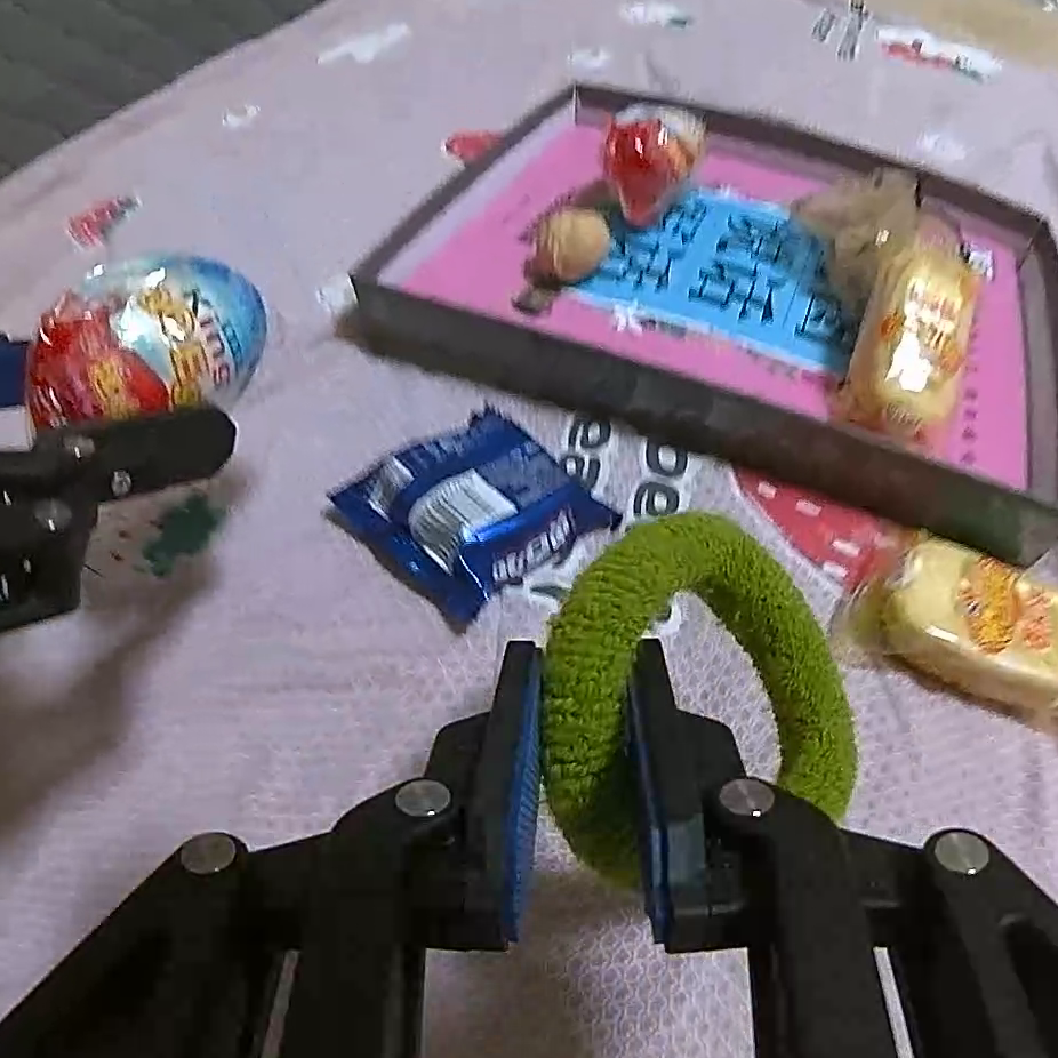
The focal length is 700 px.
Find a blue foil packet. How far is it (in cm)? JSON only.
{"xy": [464, 510], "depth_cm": 21.0}
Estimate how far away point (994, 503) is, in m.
0.216
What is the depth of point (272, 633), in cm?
20.3
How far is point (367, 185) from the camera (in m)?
0.367
